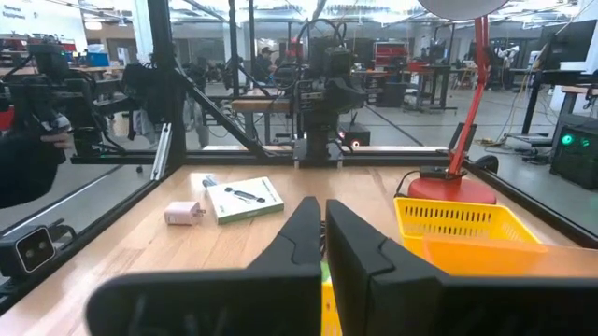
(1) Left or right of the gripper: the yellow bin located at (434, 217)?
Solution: Easy: right.
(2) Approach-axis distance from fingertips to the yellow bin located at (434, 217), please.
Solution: Close to 0.294 m.
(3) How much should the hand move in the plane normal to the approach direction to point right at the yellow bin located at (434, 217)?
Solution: Move 0.189 m to the right and 0.169 m down.
